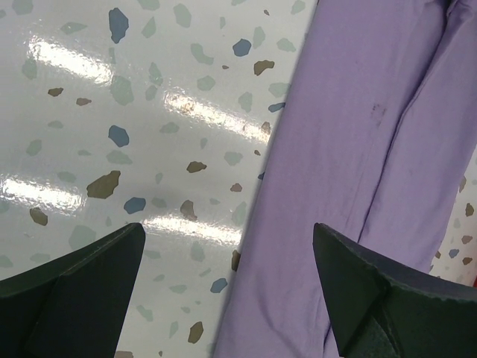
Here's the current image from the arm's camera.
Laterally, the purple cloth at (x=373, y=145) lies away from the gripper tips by 13.7 centimetres to the right.
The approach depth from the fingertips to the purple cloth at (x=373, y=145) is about 13.4 centimetres.
